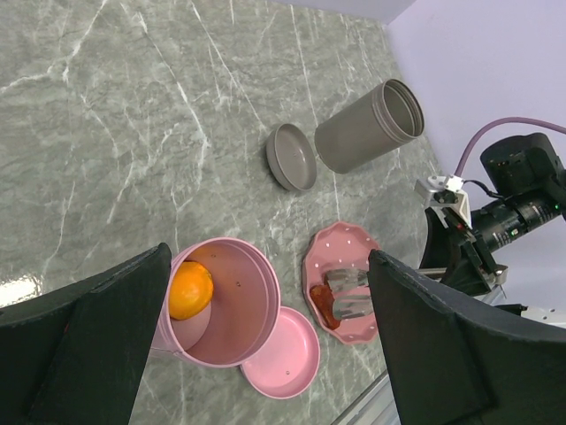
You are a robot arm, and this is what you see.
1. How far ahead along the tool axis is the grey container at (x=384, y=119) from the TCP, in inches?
14.1
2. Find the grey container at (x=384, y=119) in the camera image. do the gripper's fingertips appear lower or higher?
lower
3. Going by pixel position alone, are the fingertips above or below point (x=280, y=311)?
above
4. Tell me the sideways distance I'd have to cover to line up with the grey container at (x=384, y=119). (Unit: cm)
15.4 to the right
